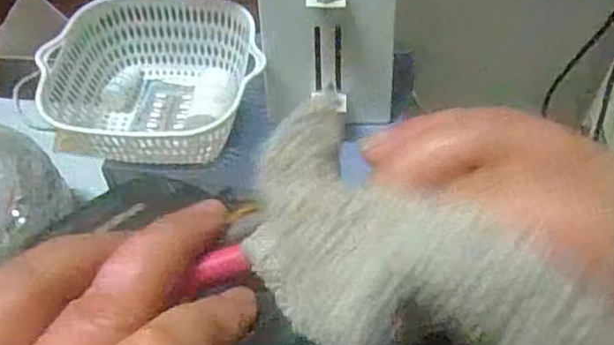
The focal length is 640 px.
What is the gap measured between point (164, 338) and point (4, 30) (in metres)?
0.769

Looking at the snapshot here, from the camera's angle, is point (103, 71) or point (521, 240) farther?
point (103, 71)

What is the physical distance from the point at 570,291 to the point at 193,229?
0.346ft

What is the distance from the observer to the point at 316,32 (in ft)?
1.752

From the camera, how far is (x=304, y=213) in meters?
0.146

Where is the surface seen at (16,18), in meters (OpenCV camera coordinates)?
(-0.361, -0.192, 0.813)

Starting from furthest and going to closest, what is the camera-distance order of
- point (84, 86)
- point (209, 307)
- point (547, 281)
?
point (84, 86), point (209, 307), point (547, 281)

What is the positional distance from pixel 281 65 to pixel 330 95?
0.050 meters

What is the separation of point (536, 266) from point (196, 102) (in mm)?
503

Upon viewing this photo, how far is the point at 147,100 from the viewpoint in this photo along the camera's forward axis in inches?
23.68

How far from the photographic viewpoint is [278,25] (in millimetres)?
531

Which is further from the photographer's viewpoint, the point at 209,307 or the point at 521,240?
the point at 209,307

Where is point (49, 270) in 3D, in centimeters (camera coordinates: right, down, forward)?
(-6.5, 2.5, 16.5)

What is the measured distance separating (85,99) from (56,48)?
0.168ft

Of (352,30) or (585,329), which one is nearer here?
(585,329)

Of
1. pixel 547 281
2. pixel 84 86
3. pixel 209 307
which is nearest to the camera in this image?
pixel 547 281

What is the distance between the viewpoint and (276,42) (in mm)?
540

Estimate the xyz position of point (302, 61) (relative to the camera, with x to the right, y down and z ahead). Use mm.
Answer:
(-3, -96, 551)

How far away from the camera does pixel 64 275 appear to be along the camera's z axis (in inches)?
6.58

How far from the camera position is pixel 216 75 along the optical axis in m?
0.602

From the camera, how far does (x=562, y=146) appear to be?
158 mm

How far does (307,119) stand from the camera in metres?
0.171

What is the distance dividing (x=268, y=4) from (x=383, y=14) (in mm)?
94
